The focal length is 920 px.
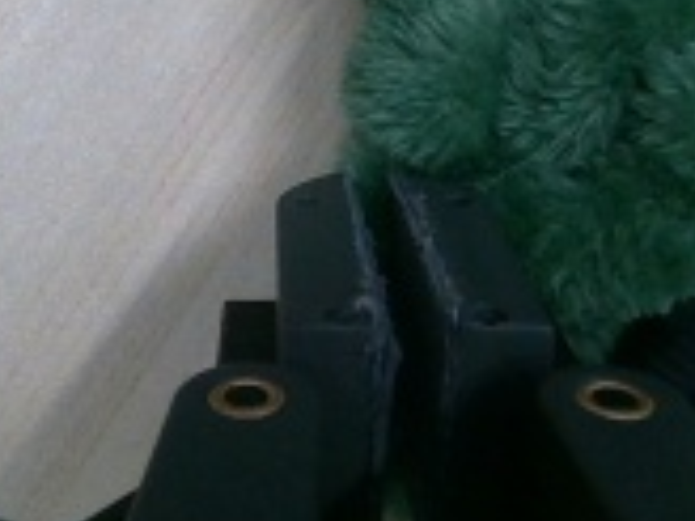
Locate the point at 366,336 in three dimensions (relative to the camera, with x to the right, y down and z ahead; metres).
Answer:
(0.001, 0.006, 0.074)

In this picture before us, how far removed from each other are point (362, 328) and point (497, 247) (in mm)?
16

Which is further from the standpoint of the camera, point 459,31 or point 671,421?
point 459,31

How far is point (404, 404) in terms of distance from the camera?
86 mm

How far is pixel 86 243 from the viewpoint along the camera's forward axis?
0.379 ft

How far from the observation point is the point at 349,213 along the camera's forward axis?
89 mm

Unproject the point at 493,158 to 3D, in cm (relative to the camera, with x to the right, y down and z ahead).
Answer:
(1.4, -1.0, 9.1)

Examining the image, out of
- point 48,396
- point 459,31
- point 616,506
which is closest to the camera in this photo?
point 616,506

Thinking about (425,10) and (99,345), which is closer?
(425,10)

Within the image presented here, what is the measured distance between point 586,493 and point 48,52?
90 mm

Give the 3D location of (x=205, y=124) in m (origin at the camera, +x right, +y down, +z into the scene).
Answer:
(-0.019, -0.018, 0.121)

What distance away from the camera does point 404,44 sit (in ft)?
0.298

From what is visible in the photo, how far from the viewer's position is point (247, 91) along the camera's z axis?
123mm

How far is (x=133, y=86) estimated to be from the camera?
12.1cm

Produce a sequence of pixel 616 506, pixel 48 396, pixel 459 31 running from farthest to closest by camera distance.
1. pixel 48 396
2. pixel 459 31
3. pixel 616 506

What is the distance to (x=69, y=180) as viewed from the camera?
4.59 inches

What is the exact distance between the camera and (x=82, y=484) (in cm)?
11.0

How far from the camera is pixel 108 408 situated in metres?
0.112

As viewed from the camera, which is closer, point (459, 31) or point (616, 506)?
point (616, 506)

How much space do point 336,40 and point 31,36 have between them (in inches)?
1.64
